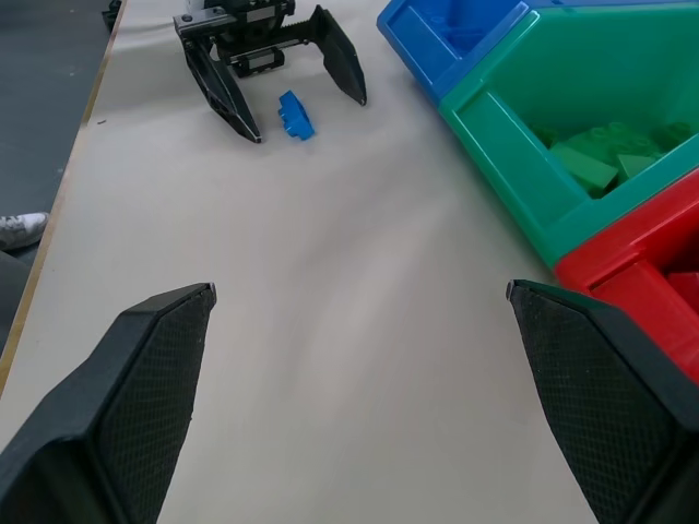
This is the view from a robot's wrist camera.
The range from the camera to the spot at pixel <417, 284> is 21.0 cm.
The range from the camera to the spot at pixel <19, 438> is 5.4 cm.
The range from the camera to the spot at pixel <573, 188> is 18.7 cm.
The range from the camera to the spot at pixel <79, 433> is 5.3 cm.
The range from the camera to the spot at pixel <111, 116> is 27.0 cm.
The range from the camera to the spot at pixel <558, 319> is 8.2 cm.
